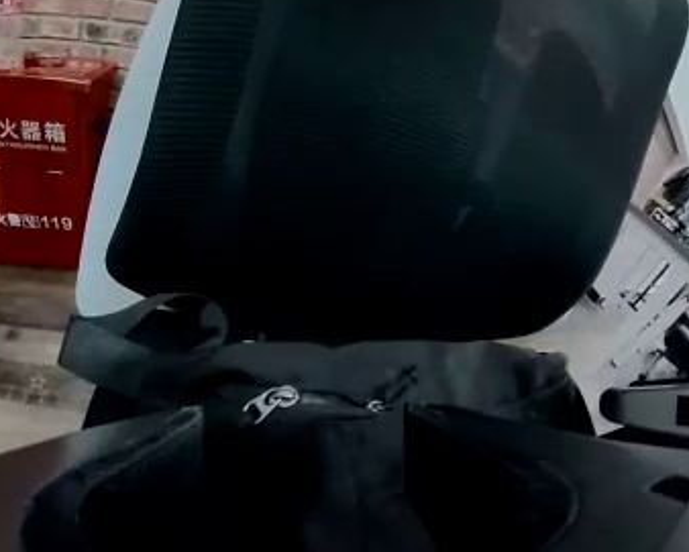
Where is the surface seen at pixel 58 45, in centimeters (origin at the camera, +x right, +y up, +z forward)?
(-65.4, 54.6, 42.2)

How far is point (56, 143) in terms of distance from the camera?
436mm

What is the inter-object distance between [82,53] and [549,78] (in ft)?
2.94

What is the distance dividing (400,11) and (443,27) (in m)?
0.03

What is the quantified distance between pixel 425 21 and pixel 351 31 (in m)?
0.05

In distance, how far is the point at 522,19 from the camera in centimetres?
16.6

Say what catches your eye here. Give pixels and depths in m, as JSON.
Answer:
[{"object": "red box", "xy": [29, 159], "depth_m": 0.426}]

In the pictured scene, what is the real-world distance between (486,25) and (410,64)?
65 mm

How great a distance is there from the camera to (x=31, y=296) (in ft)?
1.77

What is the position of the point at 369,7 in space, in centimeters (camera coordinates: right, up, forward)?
(2.0, 15.8, 14.5)

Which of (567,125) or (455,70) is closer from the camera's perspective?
(455,70)

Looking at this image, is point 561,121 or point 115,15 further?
point 115,15

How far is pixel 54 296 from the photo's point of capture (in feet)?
1.88

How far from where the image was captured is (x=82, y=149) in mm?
476

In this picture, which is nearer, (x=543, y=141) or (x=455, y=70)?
(x=455, y=70)

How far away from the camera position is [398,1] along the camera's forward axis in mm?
146

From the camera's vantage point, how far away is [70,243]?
59.6cm

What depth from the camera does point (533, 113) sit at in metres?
0.20
